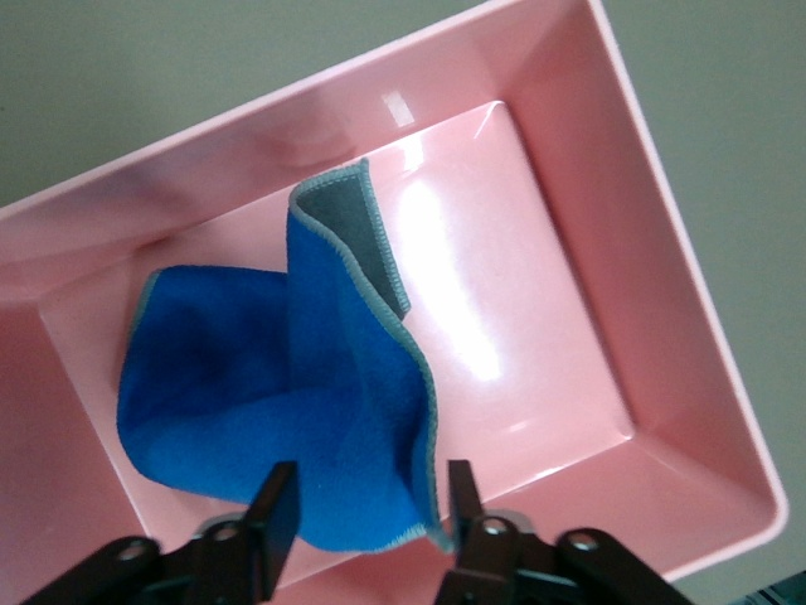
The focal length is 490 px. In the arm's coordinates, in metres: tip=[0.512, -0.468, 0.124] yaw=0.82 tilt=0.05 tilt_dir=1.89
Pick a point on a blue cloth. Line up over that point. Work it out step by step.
Blue cloth: pixel (256, 368)
Spot straight below the gripper: (376, 450)
Offset right in the picture ≈ -0.067 m
Offset up in the picture ≈ 0.018 m
Picture right, in the arm's axes = (cos(yaw), sin(yaw)) = (cos(0.82), sin(0.82)) = (0.682, 0.731)
Picture up, in the arm's axes = (-sin(yaw), cos(yaw)) = (-0.731, 0.682)
Move = offset right × picture right + offset up × picture up = -0.067 × (0.682, 0.731) + 0.018 × (-0.731, 0.682) = (-0.059, -0.037) m
Goal = tip + move = (0.512, -0.468) + (-0.059, -0.037) = (0.453, -0.505) m
Distance to move = √((-0.059)² + (-0.037)²) = 0.070 m
Already lined up (within 0.02 m)? 0.070 ≥ 0.02, so no
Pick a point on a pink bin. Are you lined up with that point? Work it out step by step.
Pink bin: pixel (563, 322)
Spot straight below the gripper: (376, 450)
Offset right in the picture ≈ 0.110 m
Offset up in the picture ≈ 0.038 m
Picture right, in the arm's axes = (cos(yaw), sin(yaw)) = (cos(0.82), sin(0.82)) = (0.682, 0.731)
Picture up, in the arm's axes = (-sin(yaw), cos(yaw)) = (-0.731, 0.682)
Move = offset right × picture right + offset up × picture up = 0.110 × (0.682, 0.731) + 0.038 × (-0.731, 0.682) = (0.047, 0.106) m
Goal = tip + move = (0.512, -0.468) + (0.047, 0.106) = (0.559, -0.362) m
Distance to move = √(0.047² + 0.106²) = 0.116 m
Lined up (within 0.02 m)? 0.116 ≥ 0.02, so no
